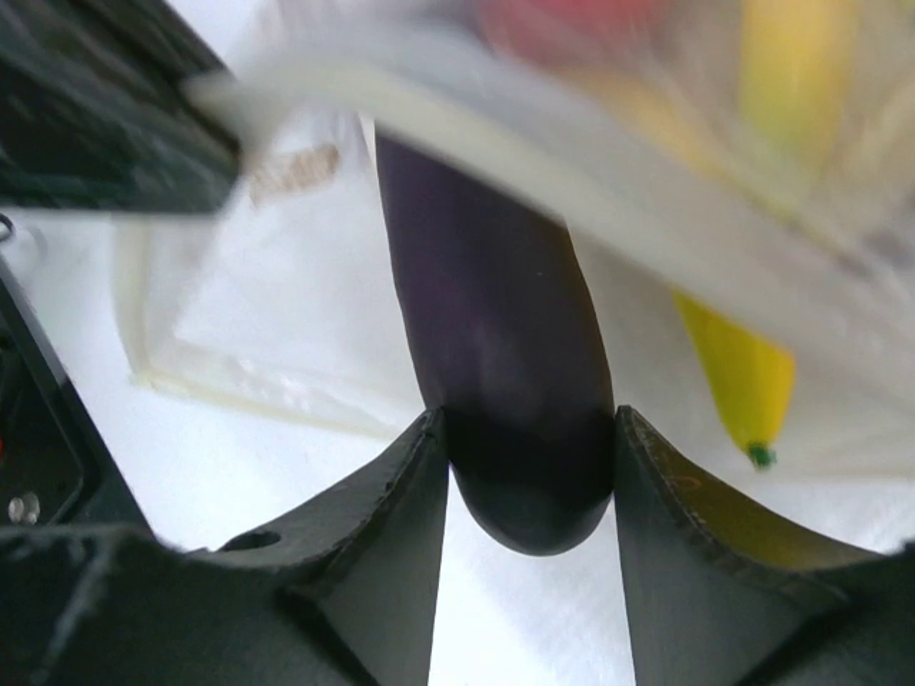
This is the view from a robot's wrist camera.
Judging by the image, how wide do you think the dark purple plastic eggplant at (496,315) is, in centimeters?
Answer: 4.4 centimetres
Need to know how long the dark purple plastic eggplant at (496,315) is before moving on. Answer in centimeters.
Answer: 9.1 centimetres
